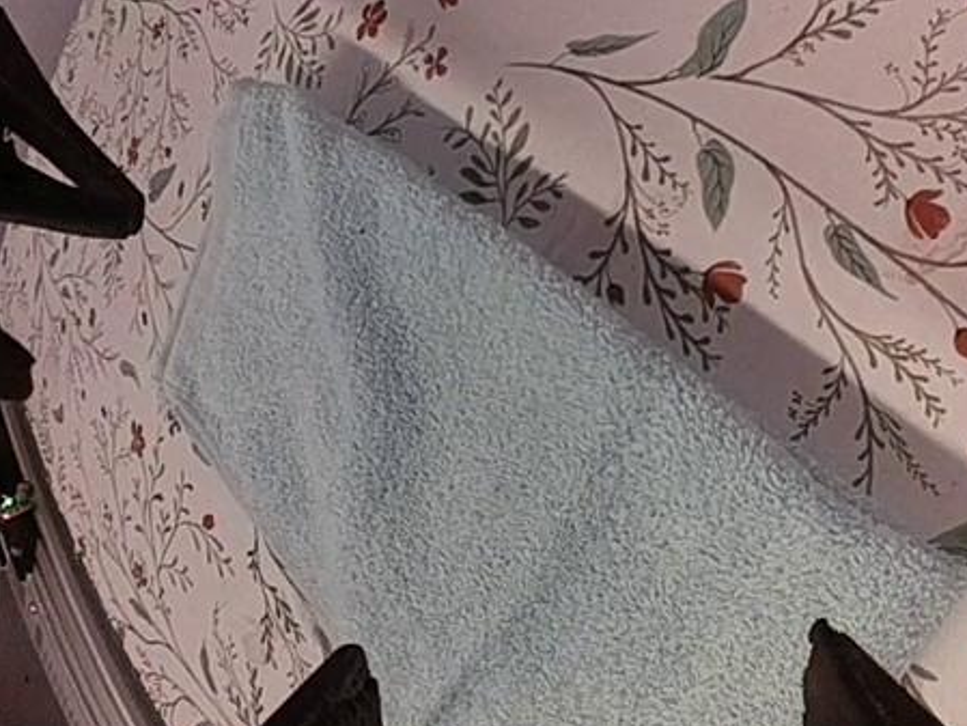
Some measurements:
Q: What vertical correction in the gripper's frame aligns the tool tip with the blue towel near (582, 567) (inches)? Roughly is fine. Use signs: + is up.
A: -2
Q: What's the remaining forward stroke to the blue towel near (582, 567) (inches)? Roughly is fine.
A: 3
